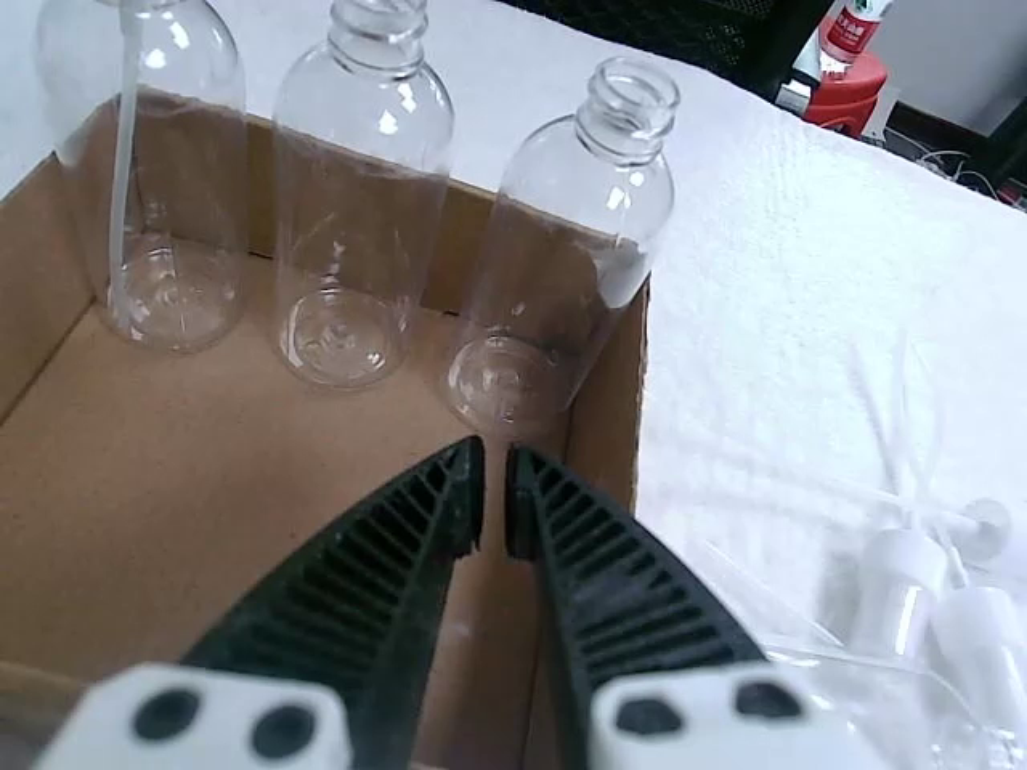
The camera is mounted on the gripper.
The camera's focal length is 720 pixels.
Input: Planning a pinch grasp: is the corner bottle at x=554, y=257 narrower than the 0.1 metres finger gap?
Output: yes
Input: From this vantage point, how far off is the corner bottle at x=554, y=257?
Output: Maybe 177 millimetres.
